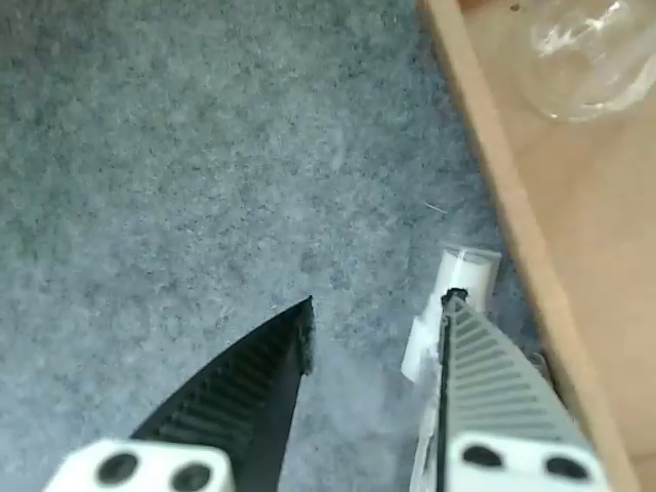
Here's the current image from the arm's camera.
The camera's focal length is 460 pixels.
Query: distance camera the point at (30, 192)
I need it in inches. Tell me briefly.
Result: From where the picture was taken, the point at (30, 192) is about 6.6 inches away.
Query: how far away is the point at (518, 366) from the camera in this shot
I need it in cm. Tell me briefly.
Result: The estimated depth of the point at (518, 366) from the camera is 9.7 centimetres.
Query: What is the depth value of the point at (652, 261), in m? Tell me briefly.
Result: Relative to the camera, the point at (652, 261) sits at a depth of 0.130 metres.
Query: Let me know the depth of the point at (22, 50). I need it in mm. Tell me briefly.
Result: Measured from the camera, the point at (22, 50) is 158 millimetres away.
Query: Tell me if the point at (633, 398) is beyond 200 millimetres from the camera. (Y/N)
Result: N.
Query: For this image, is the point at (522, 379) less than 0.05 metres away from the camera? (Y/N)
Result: N.
